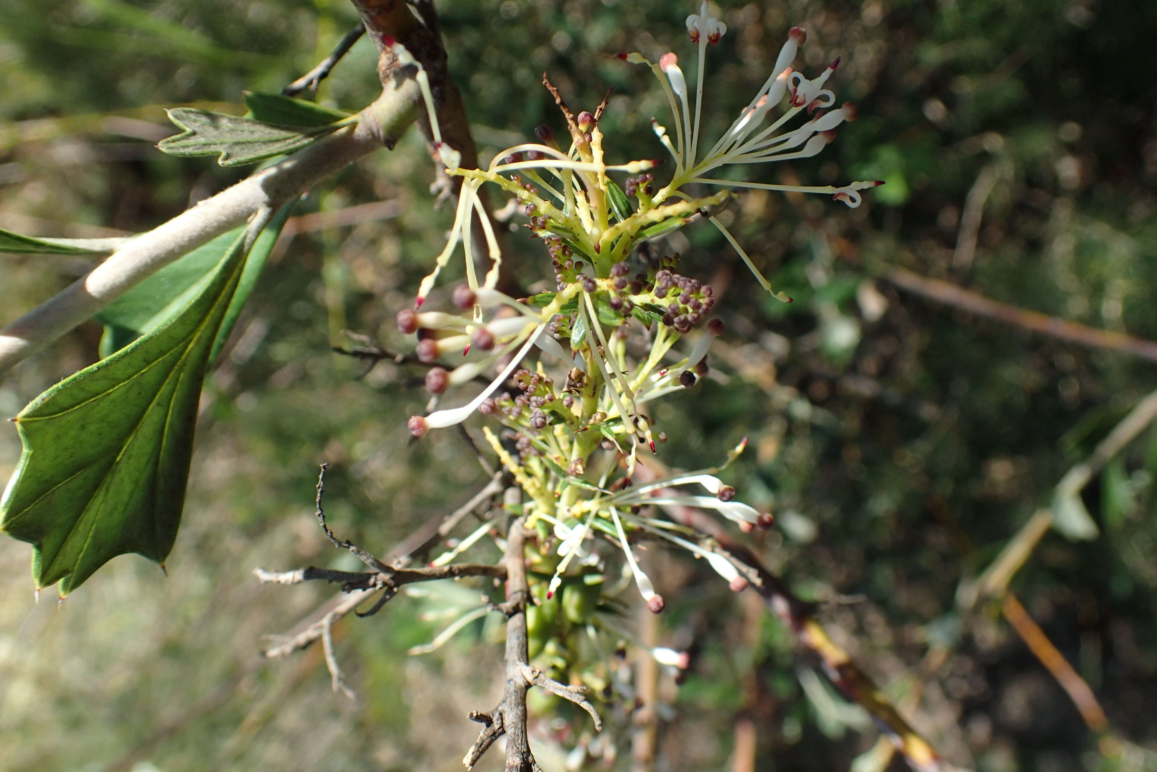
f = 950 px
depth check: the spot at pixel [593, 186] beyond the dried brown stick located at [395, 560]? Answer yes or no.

No

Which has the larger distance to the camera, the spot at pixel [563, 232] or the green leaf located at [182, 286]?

The green leaf located at [182, 286]

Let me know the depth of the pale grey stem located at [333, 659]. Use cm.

12.3cm

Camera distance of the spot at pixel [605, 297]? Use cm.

10.0cm

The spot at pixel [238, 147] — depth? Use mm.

112mm

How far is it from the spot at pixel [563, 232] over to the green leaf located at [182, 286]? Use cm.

5.6cm

